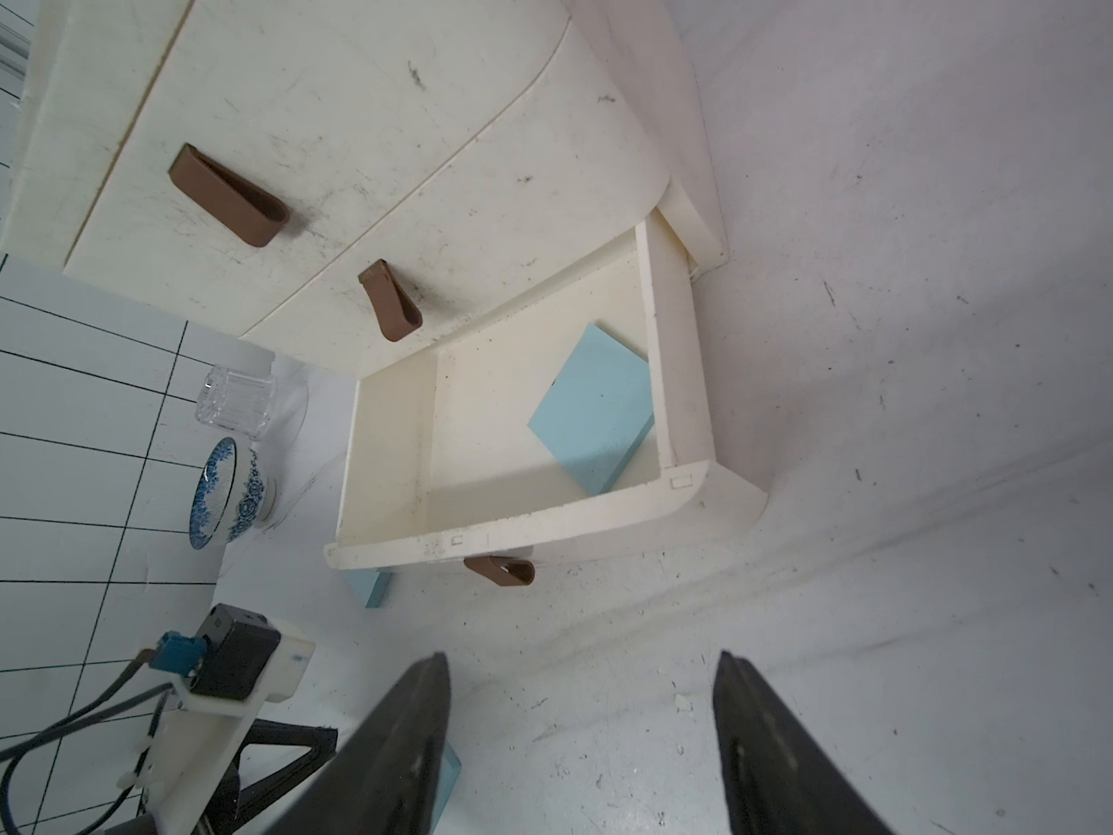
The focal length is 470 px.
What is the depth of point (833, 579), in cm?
20.1
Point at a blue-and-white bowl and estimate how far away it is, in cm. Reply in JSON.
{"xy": [233, 494], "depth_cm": 50.1}
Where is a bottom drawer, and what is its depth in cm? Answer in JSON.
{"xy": [455, 488], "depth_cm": 34.7}
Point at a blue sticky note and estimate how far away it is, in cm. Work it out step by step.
Position in the image: (590, 422)
Edges: (561, 463), (635, 353)
Apparent size = sqrt((635 - 561)^2 + (463 - 353)^2) = 133 px
Real size ≈ 7.7 cm
Distance = focal length * real size / apparent size = 470 * 7.7 / 133 = 27.2 cm
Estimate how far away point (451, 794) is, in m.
0.29
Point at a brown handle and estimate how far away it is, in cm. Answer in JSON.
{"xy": [252, 213], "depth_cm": 18.4}
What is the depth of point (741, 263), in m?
0.27
